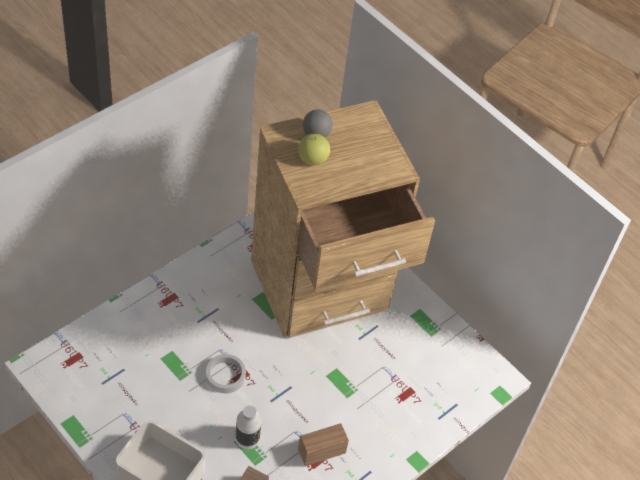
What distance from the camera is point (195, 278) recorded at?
297.6 centimetres

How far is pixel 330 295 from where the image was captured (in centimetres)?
279.7

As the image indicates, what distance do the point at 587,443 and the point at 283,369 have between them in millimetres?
1306

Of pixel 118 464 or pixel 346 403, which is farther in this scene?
pixel 346 403

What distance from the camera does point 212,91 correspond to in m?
3.109

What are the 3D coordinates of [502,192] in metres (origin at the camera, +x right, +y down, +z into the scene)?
(0.421, -0.109, 2.726)

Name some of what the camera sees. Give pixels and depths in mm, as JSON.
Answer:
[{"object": "bottle", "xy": [248, 428], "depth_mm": 2630}, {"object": "bin", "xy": [159, 456], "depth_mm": 2669}]

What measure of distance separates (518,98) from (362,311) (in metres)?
1.388

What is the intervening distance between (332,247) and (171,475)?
2.139ft

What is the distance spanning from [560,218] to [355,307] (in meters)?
0.564

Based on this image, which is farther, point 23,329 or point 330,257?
point 23,329

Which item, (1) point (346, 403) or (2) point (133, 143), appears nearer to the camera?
(1) point (346, 403)

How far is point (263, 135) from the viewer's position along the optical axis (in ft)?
8.577

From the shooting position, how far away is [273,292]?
287.9 cm

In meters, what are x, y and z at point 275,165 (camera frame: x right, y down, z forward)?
(-0.097, -0.163, 2.581)

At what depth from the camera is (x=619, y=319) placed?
13.120 ft

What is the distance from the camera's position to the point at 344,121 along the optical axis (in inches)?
104.63

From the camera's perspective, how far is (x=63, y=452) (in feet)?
11.572
